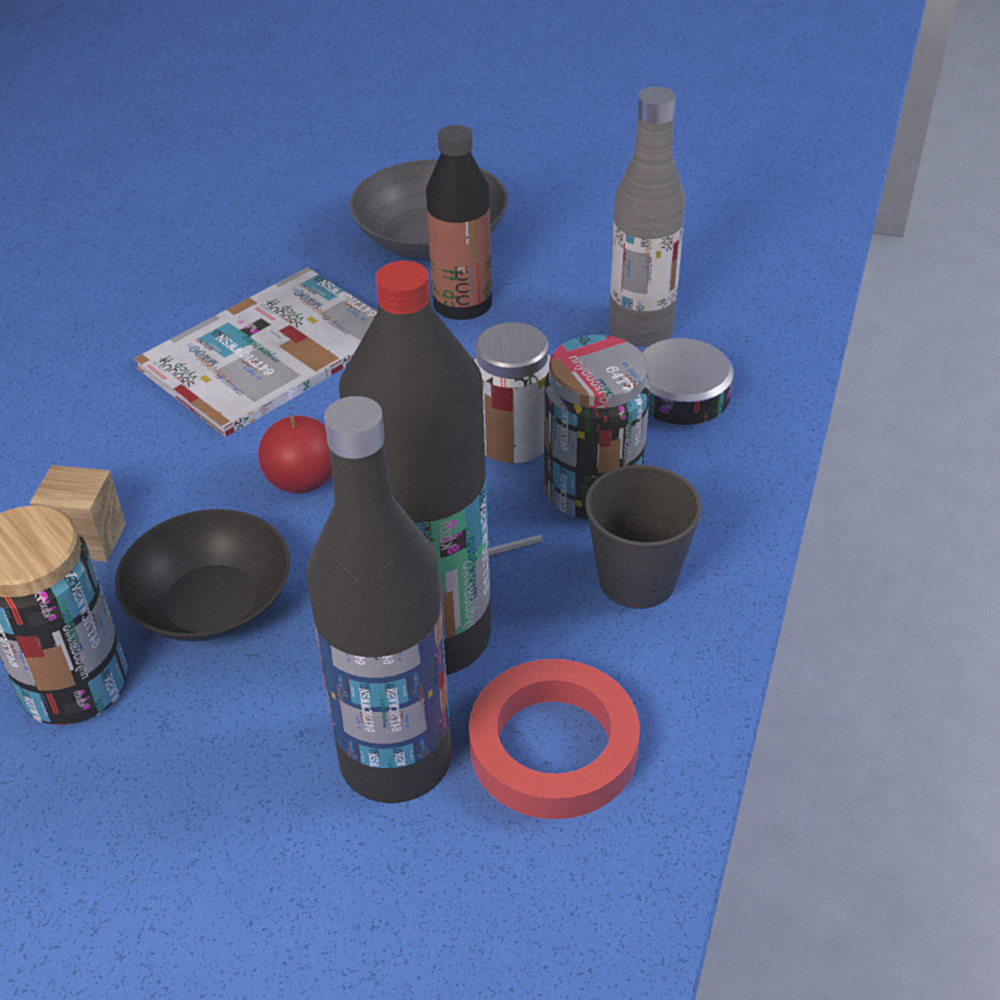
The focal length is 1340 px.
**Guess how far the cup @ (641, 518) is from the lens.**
101.2 cm

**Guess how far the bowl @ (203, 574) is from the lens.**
102.1 cm

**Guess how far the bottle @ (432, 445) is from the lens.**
80.1 cm

